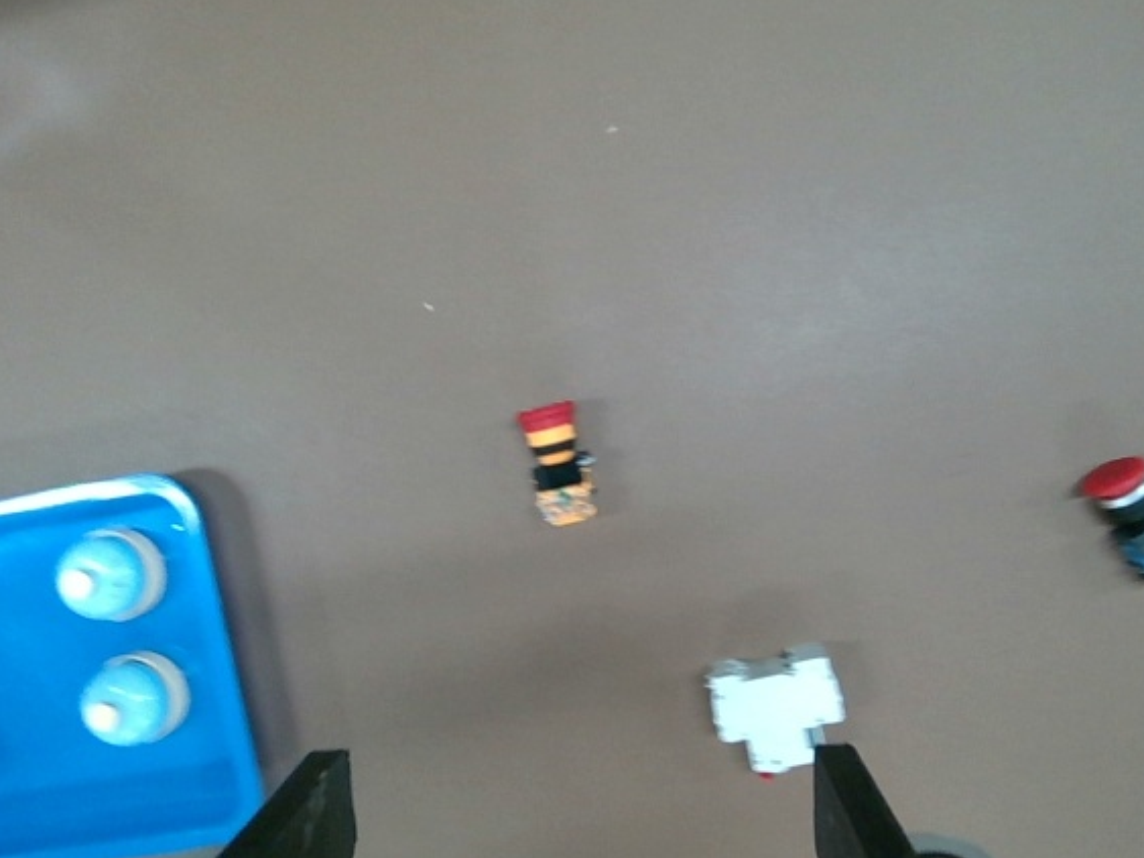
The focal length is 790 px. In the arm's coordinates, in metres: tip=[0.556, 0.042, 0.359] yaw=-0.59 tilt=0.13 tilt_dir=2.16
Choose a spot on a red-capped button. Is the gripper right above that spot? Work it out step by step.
Red-capped button: at (1120, 476)
Going straight down, the gripper lands at: (677, 526)
Gap right in the image ≈ 0.270 m
Gap up in the image ≈ 0.032 m
Image right, in the arm's axes = (cos(yaw), sin(yaw)) = (cos(-0.59), sin(-0.59)) = (0.831, -0.556)
Image up, in the arm's axes = (-sin(yaw), cos(yaw)) = (0.556, 0.831)
Move = gap right × image right + gap up × image up = 0.270 × (0.831, -0.556) + 0.032 × (0.556, 0.831) = (0.242, -0.124) m
New position = tip + move = (0.556, 0.042) + (0.242, -0.124) = (0.798, -0.082) m
Distance to move = √(0.242² + (-0.124)²) = 0.272 m
Lined up (within 0.02 m)? 0.272 ≥ 0.02, so no
